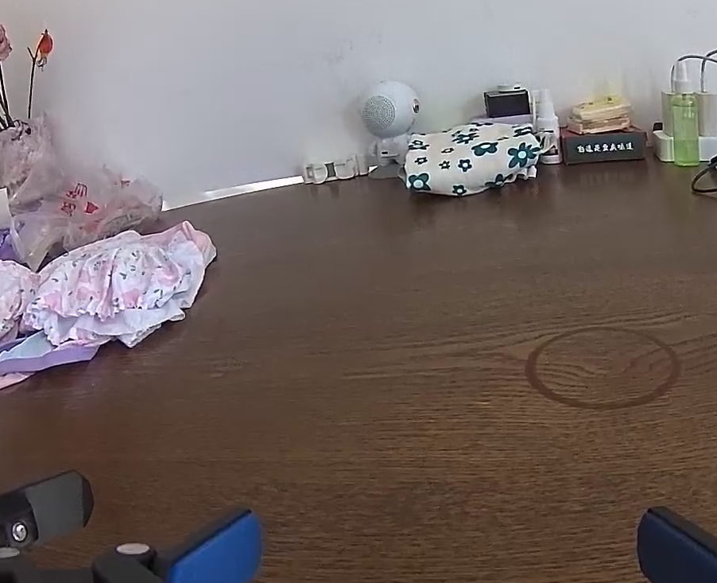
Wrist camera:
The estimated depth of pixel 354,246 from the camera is 54.3 cm.
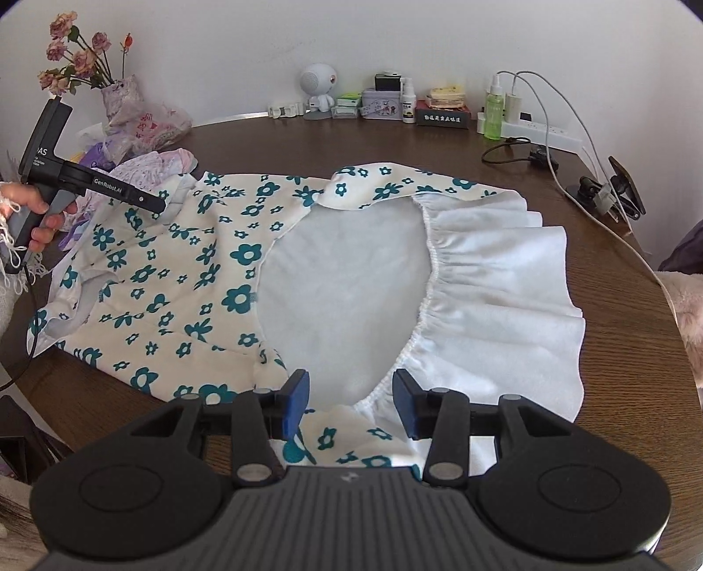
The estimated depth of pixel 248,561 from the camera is 3.3 cm.
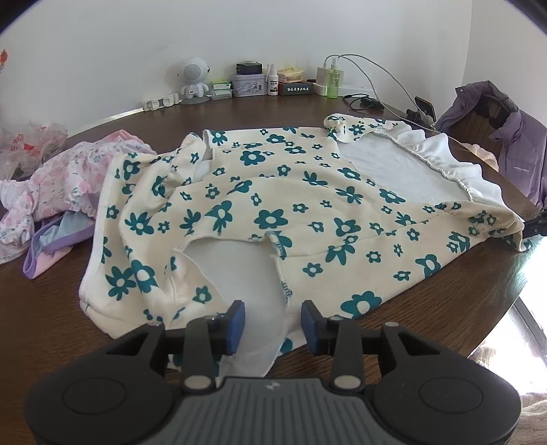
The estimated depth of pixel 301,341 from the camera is 15.4 cm.
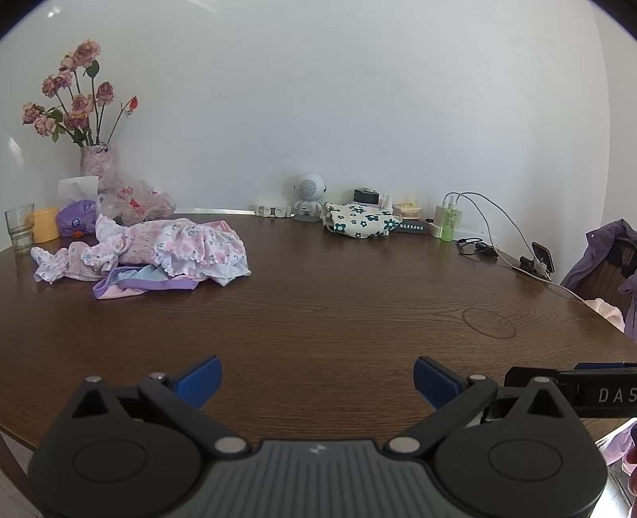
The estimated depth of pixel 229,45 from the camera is 62.2 cm.
